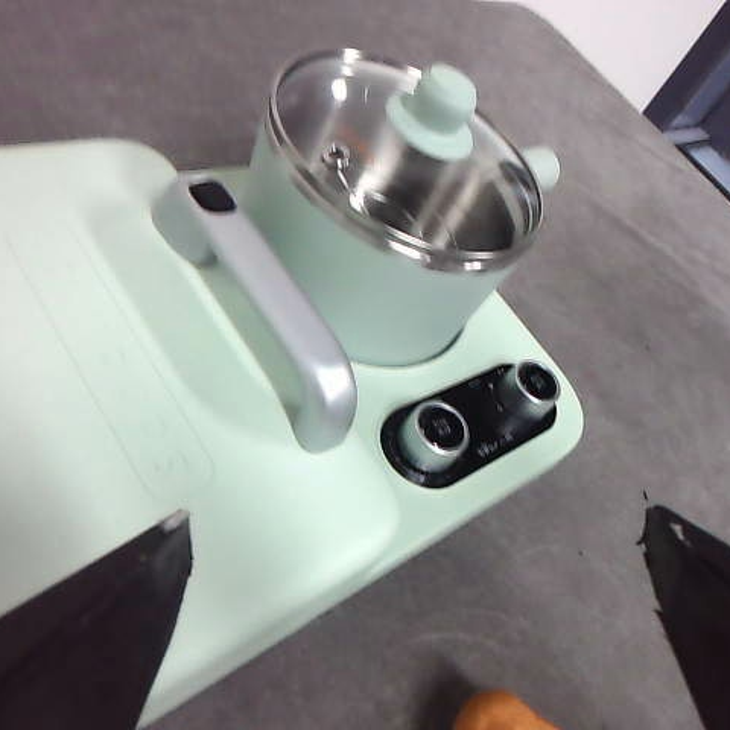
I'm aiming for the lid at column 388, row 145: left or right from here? Left
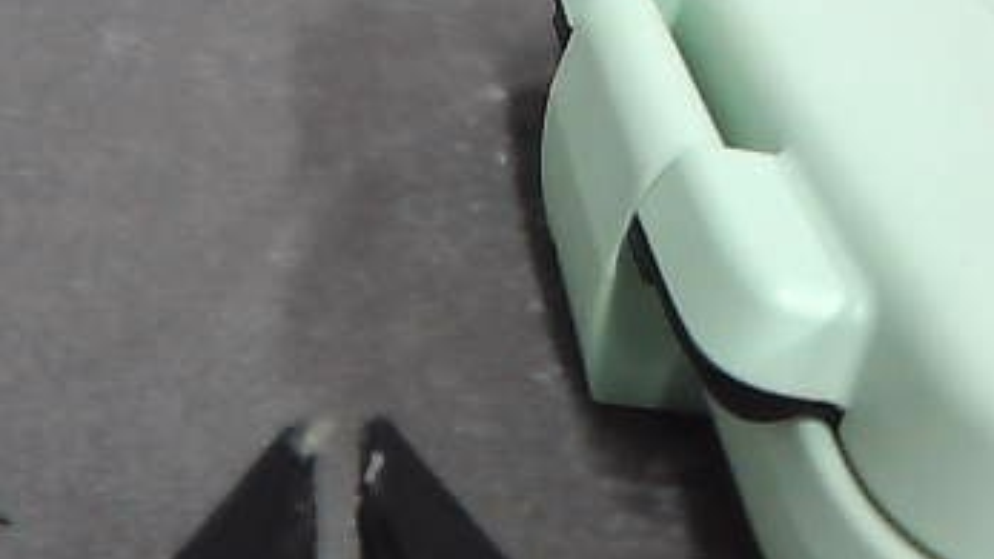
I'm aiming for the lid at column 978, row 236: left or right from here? Right
